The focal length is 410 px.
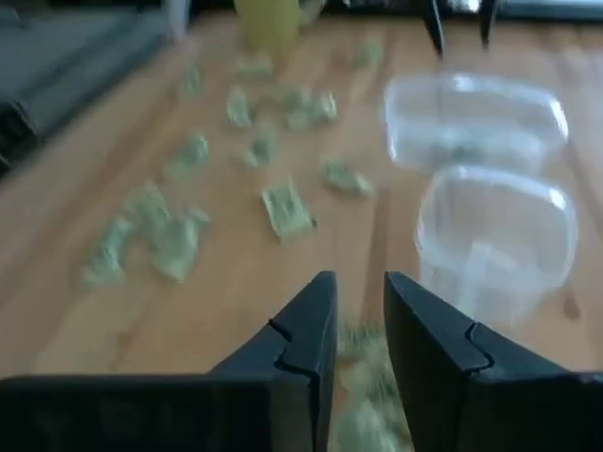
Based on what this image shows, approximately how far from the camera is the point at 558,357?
0.712 ft

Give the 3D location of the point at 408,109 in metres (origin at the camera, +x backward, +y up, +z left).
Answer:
(-0.384, 0.111, -0.103)

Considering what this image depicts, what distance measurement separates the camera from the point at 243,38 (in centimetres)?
59.0

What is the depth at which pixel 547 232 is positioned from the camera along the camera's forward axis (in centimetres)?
24.1

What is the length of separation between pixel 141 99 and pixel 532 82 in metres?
0.44

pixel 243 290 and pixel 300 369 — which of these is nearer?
pixel 300 369

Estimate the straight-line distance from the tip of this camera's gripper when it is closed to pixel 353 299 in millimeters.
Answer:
152

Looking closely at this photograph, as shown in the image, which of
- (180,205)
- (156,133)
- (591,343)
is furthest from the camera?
(156,133)

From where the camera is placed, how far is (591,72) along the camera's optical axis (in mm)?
459

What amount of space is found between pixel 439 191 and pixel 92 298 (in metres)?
0.23

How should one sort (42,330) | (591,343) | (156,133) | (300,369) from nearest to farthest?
(300,369), (591,343), (42,330), (156,133)

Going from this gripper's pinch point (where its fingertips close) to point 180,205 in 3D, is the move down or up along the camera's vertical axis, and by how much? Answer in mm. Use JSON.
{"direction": "up", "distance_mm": 34}

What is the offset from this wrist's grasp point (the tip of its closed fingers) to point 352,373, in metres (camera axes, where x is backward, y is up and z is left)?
(-0.113, -0.062, -0.009)

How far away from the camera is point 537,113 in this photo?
0.35 metres

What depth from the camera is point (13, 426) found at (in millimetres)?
38

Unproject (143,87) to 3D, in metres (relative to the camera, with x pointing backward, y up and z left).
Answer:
(-0.488, 0.161, 0.182)

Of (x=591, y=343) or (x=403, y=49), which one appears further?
(x=403, y=49)

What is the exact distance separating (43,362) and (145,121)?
10.40 inches

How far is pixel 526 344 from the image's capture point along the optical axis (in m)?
0.22

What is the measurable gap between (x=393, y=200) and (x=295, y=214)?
78 mm

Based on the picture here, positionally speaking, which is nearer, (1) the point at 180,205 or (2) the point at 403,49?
(1) the point at 180,205

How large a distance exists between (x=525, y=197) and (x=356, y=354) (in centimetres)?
14.0

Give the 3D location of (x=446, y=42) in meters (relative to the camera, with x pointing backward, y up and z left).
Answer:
(-0.543, 0.251, -0.198)

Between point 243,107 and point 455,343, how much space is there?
16.06 inches

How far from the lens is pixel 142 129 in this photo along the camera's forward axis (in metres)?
0.42

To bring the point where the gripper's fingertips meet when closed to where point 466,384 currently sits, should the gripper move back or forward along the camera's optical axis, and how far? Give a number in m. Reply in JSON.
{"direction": "back", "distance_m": 0.048}

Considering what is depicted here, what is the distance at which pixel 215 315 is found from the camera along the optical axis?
0.26 metres
